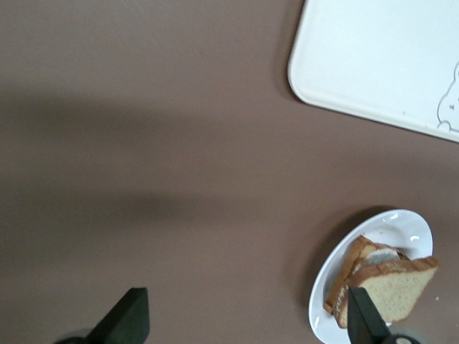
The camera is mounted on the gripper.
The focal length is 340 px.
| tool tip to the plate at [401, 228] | 37.4 centimetres |
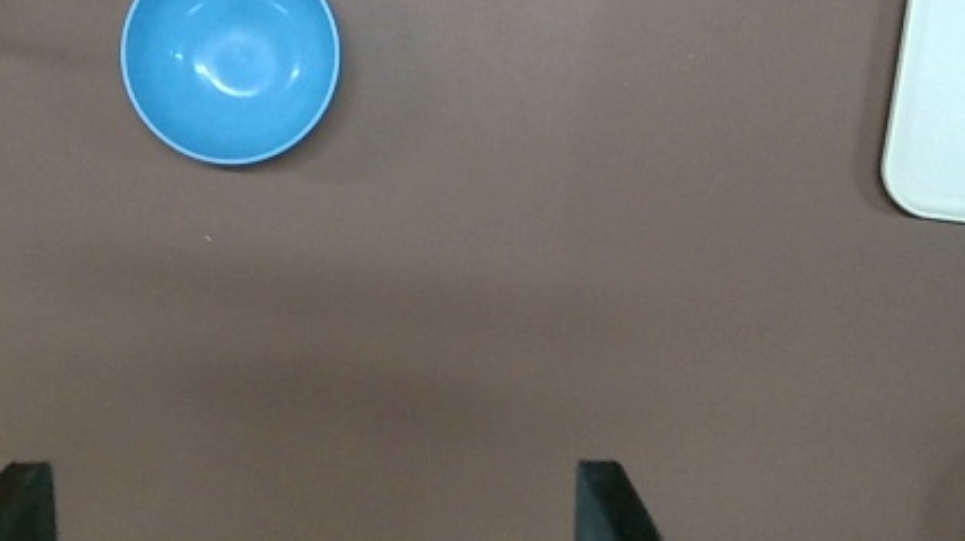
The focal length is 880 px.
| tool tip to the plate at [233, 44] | 43.7 centimetres |
